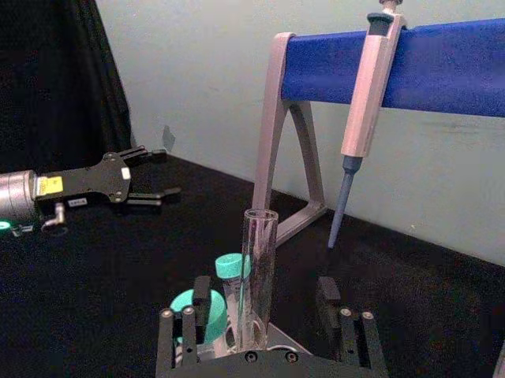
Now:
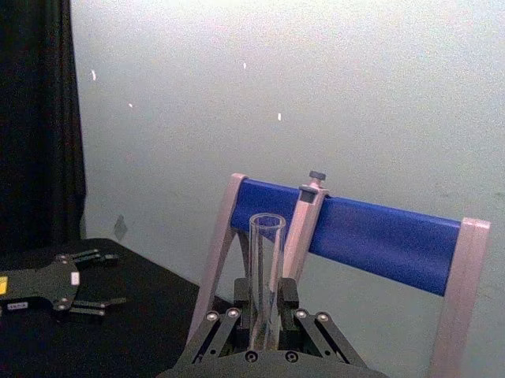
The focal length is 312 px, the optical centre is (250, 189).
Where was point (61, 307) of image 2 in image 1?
[118, 199]
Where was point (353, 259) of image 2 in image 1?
[444, 103]
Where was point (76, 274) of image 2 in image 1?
[127, 169]
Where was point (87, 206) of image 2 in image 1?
[133, 123]
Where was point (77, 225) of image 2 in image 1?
[128, 142]
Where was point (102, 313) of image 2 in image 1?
[158, 203]
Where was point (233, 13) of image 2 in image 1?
out of view
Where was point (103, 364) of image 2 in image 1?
[171, 254]
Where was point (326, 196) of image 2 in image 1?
[403, 27]
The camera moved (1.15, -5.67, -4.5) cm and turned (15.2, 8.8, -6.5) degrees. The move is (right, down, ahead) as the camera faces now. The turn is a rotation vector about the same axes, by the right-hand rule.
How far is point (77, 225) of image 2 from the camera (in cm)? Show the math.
Same point in image 1: (128, 142)
Lens distortion: small
With the camera's turn undone = (128, 142) rotated by (-15.2, -8.8, 6.5) degrees = (72, 208)
Disparity in y = 208 - 225 = -17 px
Pixels from centre = 208 - 189 = 19 px
Depth = (focal length × move down - pixels from centre × move ahead) / disparity = (312 × (-5.67) - 19 × (-4.5)) / (-17) = (-1769.04 - (-85.5)) / (-17) = -1683.54 / (-17) = 99.0 cm
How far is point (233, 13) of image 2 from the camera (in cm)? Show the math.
Same point in image 1: out of view, so can't triangulate
Depth by eye ≈ 54.2 cm
